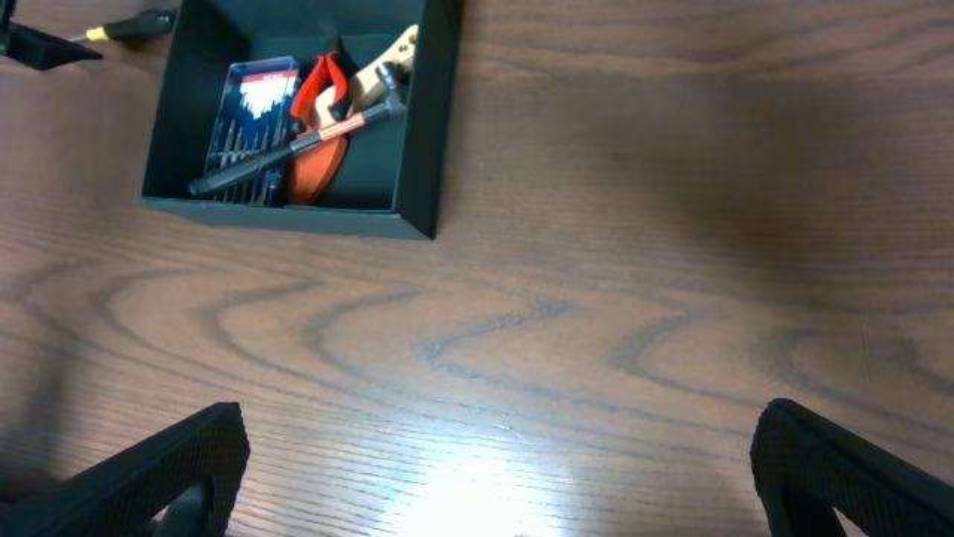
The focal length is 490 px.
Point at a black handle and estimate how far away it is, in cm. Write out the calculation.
Pixel: (240, 172)
Edges: (189, 192), (293, 151)
Span in the image = √((293 - 189)² + (192 - 151)²) = 112 px
Actual span ≈ 8.1 cm
Distance from the camera = focal length · actual span / span in the image = 490 · 8.1 / 112 = 35.4 cm
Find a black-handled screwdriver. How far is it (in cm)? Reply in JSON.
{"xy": [151, 24], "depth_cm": 44.5}
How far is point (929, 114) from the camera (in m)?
0.324
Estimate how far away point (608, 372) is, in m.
0.332
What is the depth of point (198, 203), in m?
0.330
